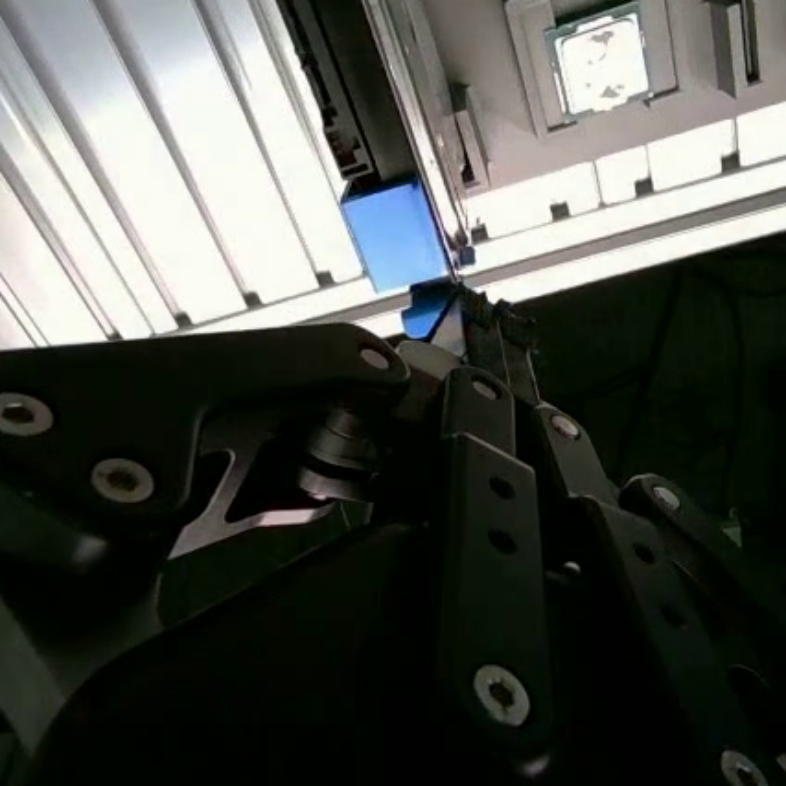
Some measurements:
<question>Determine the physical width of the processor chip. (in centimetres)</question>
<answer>3.5 cm</answer>
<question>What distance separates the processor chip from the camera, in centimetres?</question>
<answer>28.6 cm</answer>
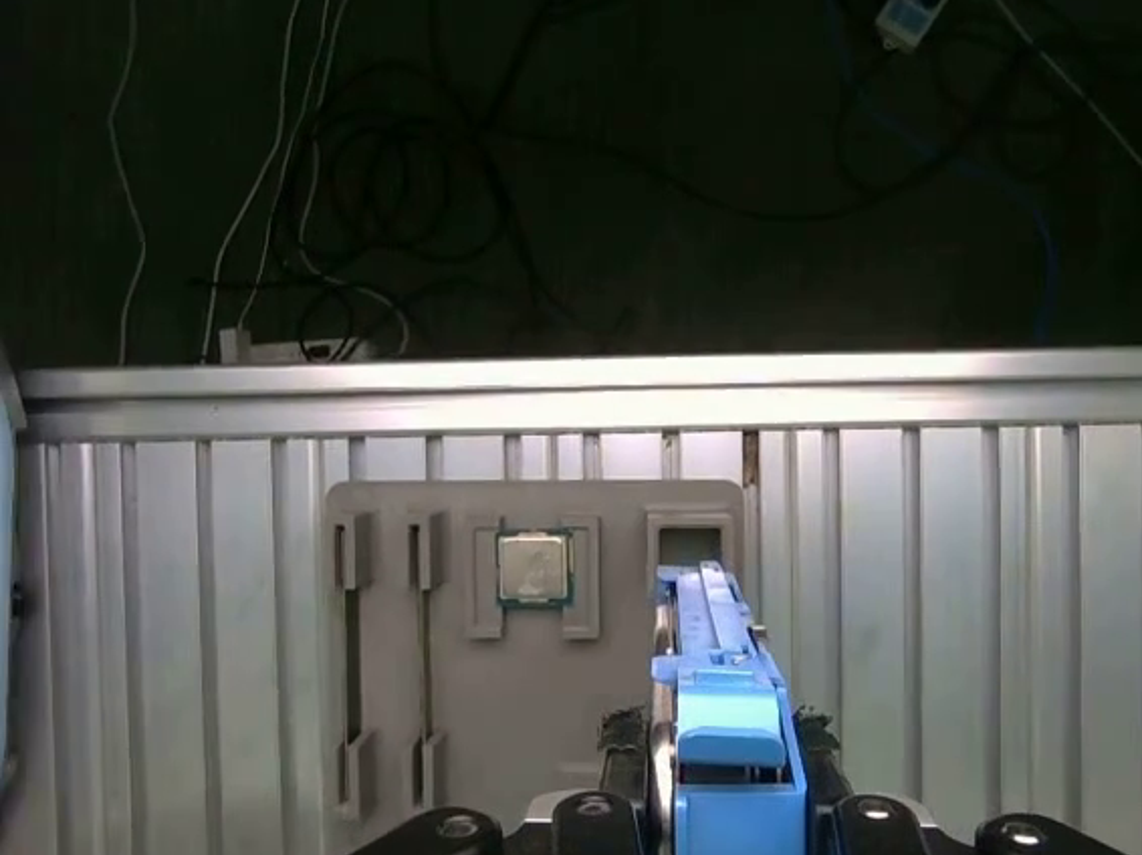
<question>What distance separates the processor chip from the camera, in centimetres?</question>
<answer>38.1 cm</answer>
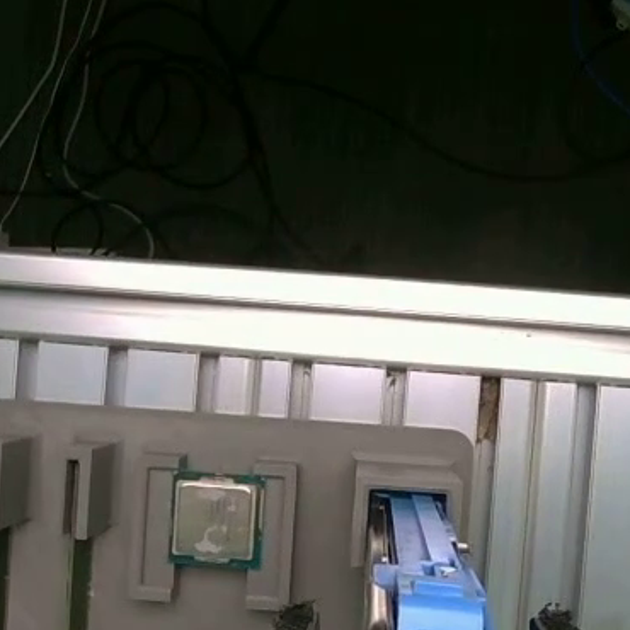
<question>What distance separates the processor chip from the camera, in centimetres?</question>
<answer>26.5 cm</answer>
